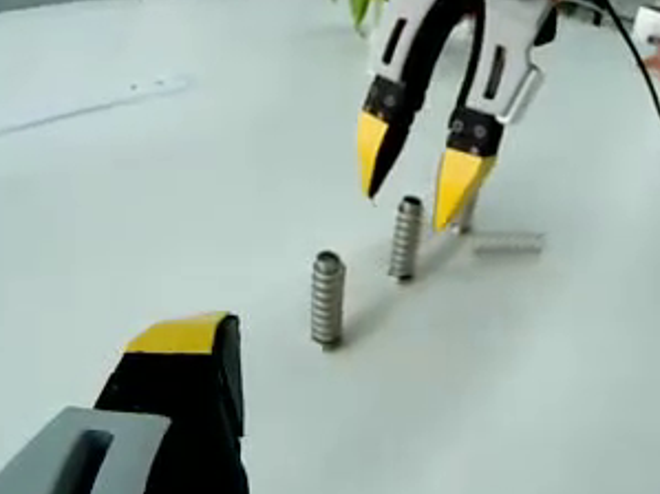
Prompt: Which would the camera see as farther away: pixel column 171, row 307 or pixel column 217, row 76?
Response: Pixel column 217, row 76.

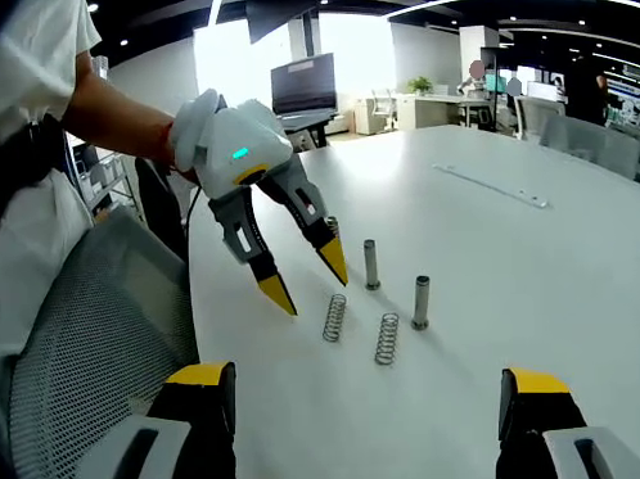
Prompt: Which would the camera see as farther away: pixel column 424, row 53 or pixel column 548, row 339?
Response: Pixel column 424, row 53.

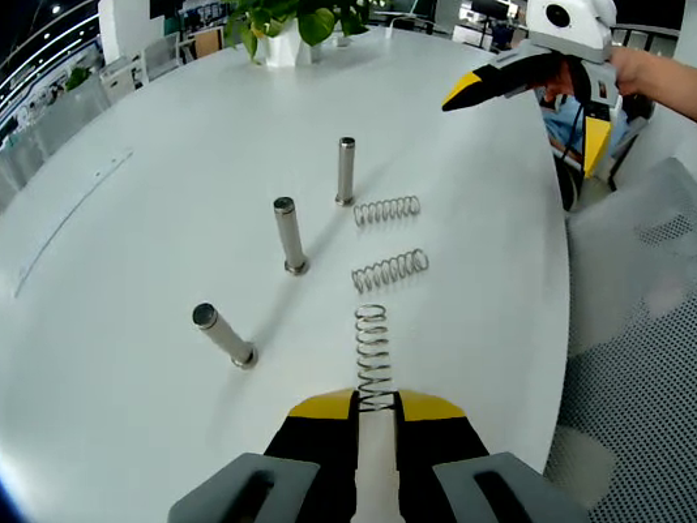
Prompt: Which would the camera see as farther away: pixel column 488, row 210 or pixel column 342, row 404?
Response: Pixel column 488, row 210.

